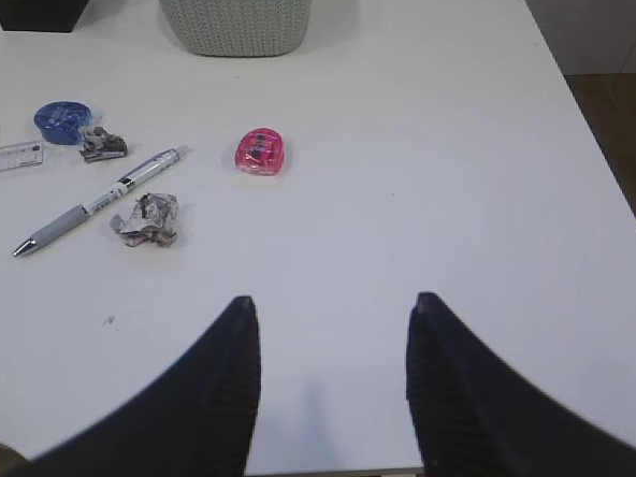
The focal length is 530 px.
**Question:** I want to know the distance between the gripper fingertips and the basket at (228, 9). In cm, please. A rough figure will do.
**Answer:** 41

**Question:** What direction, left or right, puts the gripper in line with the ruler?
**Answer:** left

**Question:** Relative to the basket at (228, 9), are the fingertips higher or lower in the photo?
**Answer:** lower

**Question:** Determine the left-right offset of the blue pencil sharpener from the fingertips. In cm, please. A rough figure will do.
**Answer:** left 22

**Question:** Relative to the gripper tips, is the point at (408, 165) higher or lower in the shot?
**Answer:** higher

